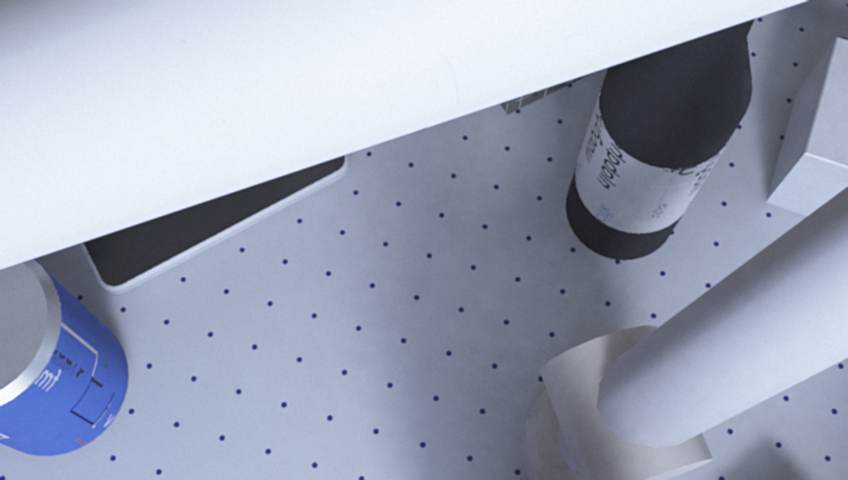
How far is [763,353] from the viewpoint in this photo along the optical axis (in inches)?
11.95

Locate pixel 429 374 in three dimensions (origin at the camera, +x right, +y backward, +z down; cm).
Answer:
(0.3, -51.5, 6.9)

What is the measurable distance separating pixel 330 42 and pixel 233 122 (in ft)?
0.06

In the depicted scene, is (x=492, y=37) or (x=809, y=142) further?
(x=809, y=142)

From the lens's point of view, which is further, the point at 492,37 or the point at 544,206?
the point at 544,206

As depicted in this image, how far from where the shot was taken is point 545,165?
1.828 feet

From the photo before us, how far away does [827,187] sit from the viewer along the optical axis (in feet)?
1.68

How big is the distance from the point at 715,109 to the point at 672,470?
141 mm

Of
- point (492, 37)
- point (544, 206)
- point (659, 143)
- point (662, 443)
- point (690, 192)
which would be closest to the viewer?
point (492, 37)

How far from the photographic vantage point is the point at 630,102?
0.41 meters

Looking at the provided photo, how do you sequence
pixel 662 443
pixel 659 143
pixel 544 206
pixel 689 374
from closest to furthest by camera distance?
pixel 689 374 → pixel 662 443 → pixel 659 143 → pixel 544 206

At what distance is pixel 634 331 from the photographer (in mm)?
403

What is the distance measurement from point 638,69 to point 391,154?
0.19m

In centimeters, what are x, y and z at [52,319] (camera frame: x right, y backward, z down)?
(-15.3, -41.4, 3.3)

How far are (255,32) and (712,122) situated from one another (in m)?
0.31

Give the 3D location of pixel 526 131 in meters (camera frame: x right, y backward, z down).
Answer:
(0.058, -0.565, -0.061)

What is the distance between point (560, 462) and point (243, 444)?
6.22 inches

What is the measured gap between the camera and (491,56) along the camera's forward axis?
12.3 cm

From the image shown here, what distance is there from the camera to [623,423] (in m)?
0.38

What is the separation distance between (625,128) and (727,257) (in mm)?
154

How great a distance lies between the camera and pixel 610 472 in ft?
1.27

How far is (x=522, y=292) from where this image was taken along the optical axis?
531 mm
